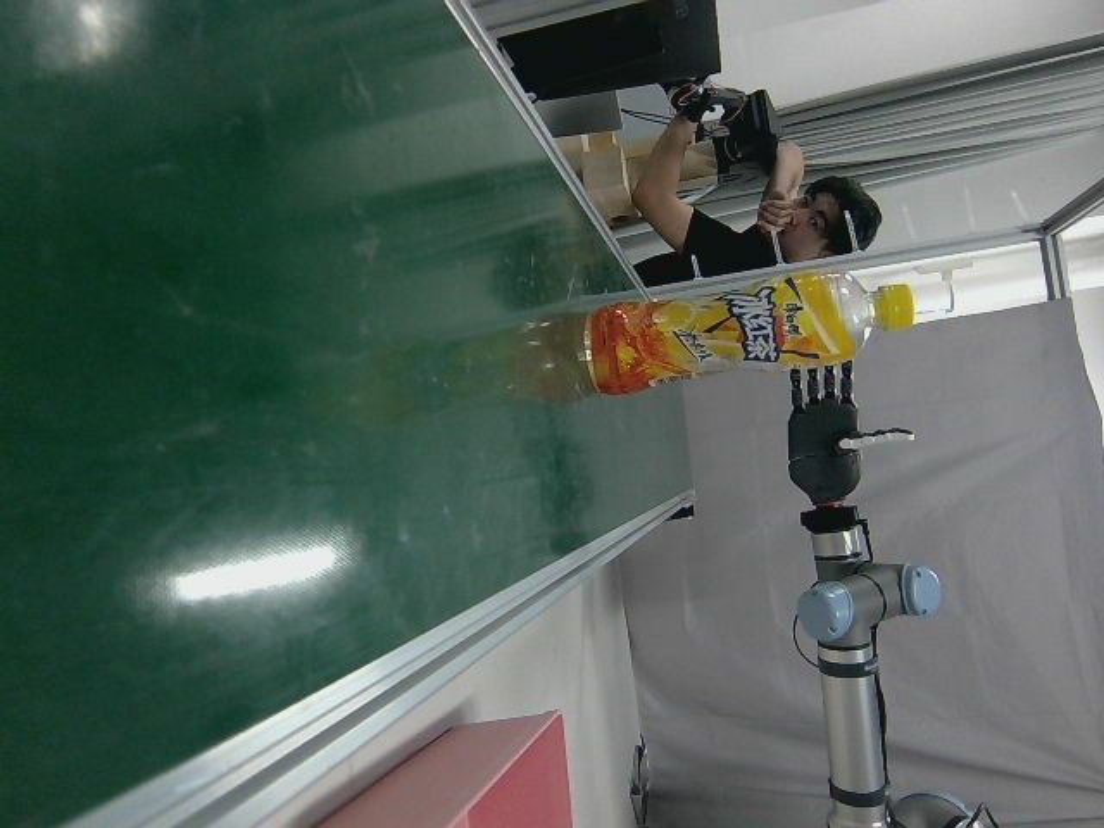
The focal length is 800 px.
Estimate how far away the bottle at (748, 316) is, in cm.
57.7
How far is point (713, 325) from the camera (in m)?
0.563
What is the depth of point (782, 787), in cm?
155.8
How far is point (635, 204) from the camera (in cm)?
189.6
